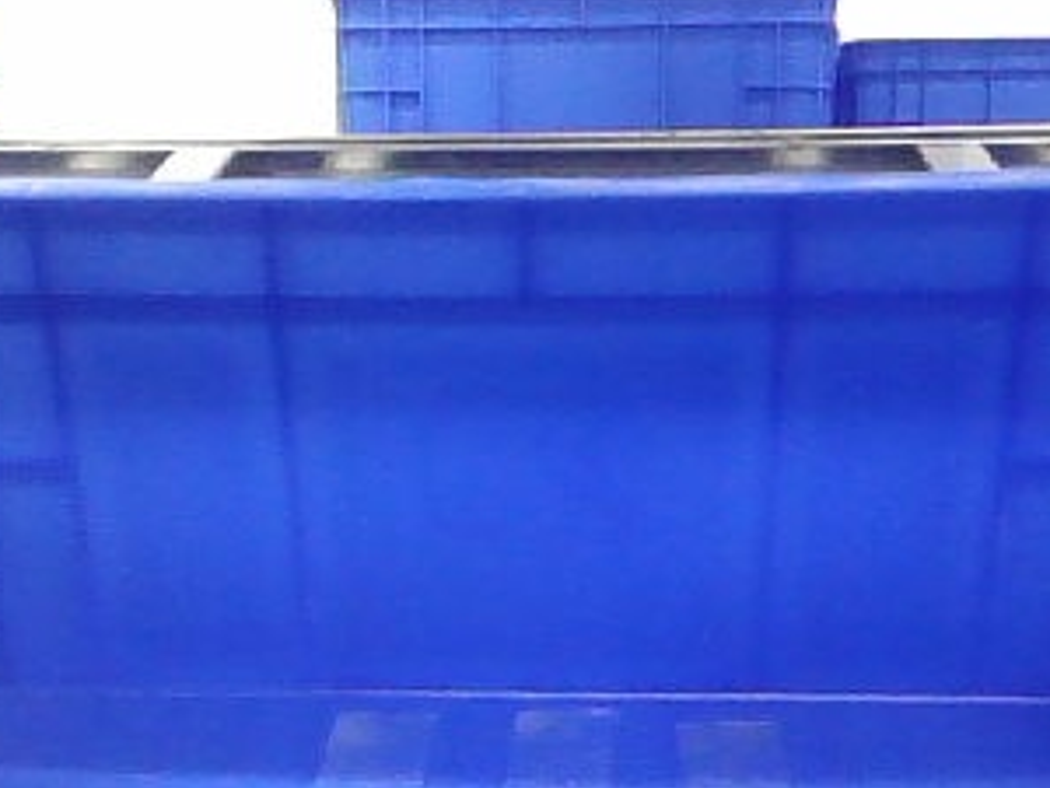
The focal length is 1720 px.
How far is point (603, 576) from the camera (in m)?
0.507
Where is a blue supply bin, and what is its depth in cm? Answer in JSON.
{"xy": [551, 61], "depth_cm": 144.5}
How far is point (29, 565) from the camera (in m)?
0.516
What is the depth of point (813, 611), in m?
0.509
